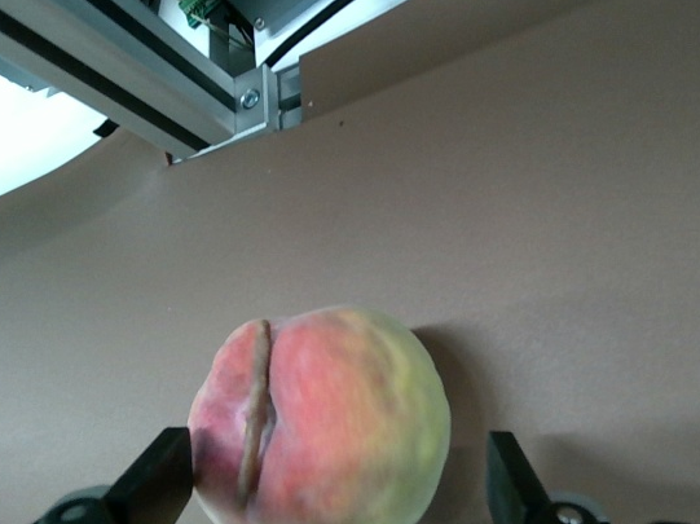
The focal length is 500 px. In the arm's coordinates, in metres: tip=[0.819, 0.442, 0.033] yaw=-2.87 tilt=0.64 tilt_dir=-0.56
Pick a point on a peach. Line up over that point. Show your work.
Peach: at (322, 452)
Where the gripper would land: (344, 441)
Offset right in the picture ≈ 0.010 m, ignoring height (the point only appears left of the landing spot because of the viewpoint)
Offset up in the picture ≈ -0.002 m
Picture right, in the arm's axes = (cos(yaw), sin(yaw)) = (cos(-2.87), sin(-2.87)) = (-0.963, -0.268)
Picture up, in the arm's axes = (-sin(yaw), cos(yaw)) = (0.268, -0.963)
Move = offset right * picture right + offset up * picture up = 0.010 * (-0.963, -0.268) + (-0.002) * (0.268, -0.963) = (-0.010, -0.001) m
New position = tip + move = (0.819, 0.442) + (-0.010, -0.001) = (0.809, 0.441) m
Length of the move = sqrt((-0.010)^2 + (-0.001)^2) = 0.010 m
Lined up before moving (within 0.02 m)? 0.010 < 0.02, so yes
